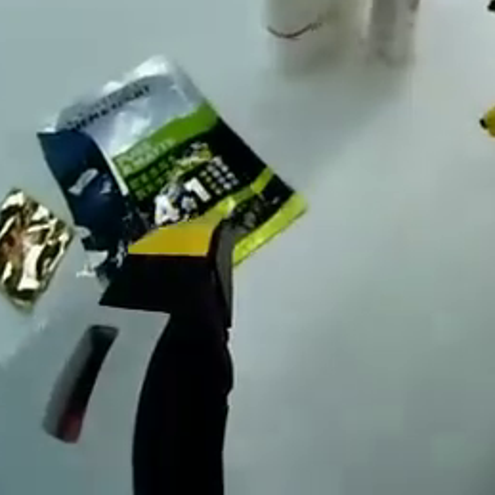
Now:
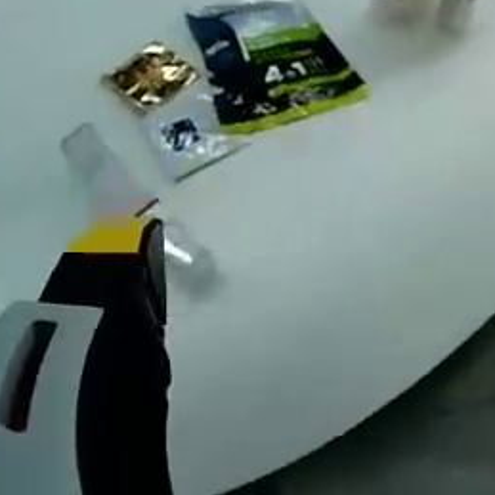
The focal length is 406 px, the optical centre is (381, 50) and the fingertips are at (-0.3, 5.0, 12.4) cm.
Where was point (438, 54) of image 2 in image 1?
[380, 100]
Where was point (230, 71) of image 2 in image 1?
[107, 220]
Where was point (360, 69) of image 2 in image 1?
[280, 169]
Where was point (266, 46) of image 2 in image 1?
[144, 164]
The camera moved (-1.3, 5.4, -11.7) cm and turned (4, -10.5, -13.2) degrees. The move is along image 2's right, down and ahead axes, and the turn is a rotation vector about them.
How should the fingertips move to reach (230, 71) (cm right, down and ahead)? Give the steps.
Match in image 1: (107, 220)
Lens distortion: too large to triangulate
Estimated depth ≈ 30.3 cm
Right of the camera ≈ -11.9 cm
Down from the camera ≈ 1.7 cm
From the fingertips = (right, down, depth) - fingertips = (-11.9, 1.7, 30.3) - (-0.3, 5.0, 12.4) = (-11.6, -3.3, 17.9) cm
Between the fingers? no
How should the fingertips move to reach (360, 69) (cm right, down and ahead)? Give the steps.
Match in image 1: (280, 169)
Lens distortion: small
Without the rotation = (280, 169) rotated by (-4, 10.5, 13.2) degrees = (327, 178)
Disparity in y = 178 - 69 = 109 px
Pixels from centre = 178 - 50 = 128 px
Depth = (focal length · move down - pixels from centre · move ahead) / disparity = (406 · 5.4 - 128 · (-11.7)) / 109 = (2192.4 - (-1497.6)) / 109 = 3690 / 109 = 33.9 cm
Right of the camera = (x - centre x) · depth / focal length = (360 - 381) · 33.9 / 406 = -1.8 cm
Down from the camera = (y - centre y) · depth / focal length = (69 - 50) · 33.9 / 406 = 1.6 cm
From the fingertips = (right, down, depth) - fingertips = (-1.8, 1.6, 33.9) - (-0.3, 5.0, 12.4) = (-1.5, -3.4, 21.5) cm
Between the fingers? no
